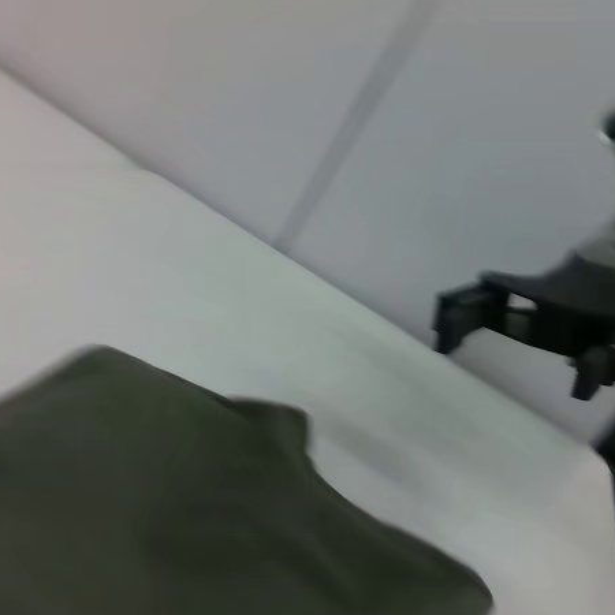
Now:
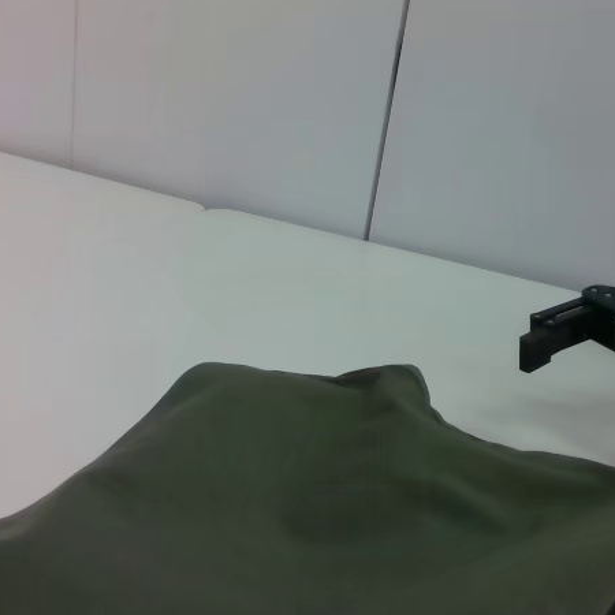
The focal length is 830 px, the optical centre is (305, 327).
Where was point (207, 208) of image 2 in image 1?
[137, 167]
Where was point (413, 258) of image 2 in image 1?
[322, 284]
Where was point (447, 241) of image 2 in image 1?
[358, 278]
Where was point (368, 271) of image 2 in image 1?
[277, 284]
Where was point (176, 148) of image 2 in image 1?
[124, 96]
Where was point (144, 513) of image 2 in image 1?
out of view
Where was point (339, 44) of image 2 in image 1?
[318, 57]
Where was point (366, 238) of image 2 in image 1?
[284, 249]
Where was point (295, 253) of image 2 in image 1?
[212, 243]
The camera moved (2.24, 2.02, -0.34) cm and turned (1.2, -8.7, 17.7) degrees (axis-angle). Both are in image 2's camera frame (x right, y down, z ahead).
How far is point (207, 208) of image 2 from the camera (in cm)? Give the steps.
Same point in image 1: (137, 167)
Lens distortion: small
Without the rotation = (137, 167) rotated by (-1.2, 8.7, -17.7) degrees = (227, 226)
Parallax in x = 227 - 207 = 20 px
Pixels from centre = 227 - 305 = -78 px
Depth = (focal length * move right - pixels from centre * move ahead) / parallax = (830 * 2.24 - (-78) * (-0.34)) / 20 = (1859.2 - 26.52) / 20 = 1832.68 / 20 = 91.6 cm
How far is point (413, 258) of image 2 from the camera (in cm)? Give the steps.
Same point in image 1: (322, 284)
Lens distortion: small
Without the rotation = (322, 284) rotated by (-1.2, 8.7, -17.7) degrees = (436, 278)
Parallax in x = 436 - 413 = 23 px
Pixels from centre = 436 - 305 = 131 px
Depth = (focal length * move right - pixels from centre * move ahead) / parallax = (830 * 2.24 - 131 * (-0.34)) / 23 = (1859.2 - (-44.54)) / 23 = 1903.74 / 23 = 82.8 cm
